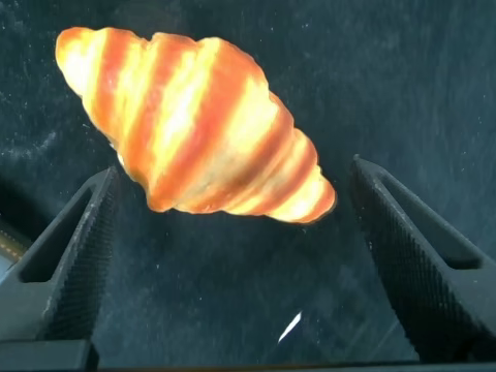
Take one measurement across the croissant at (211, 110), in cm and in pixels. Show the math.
True size ≈ 7.4 cm
Edges: (124, 170), (264, 75)
Apparent size = √((264 − 124)² + (170 − 75)²) = 169 px
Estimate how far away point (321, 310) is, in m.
0.21
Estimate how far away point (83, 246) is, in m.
0.09
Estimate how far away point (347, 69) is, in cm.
21.4
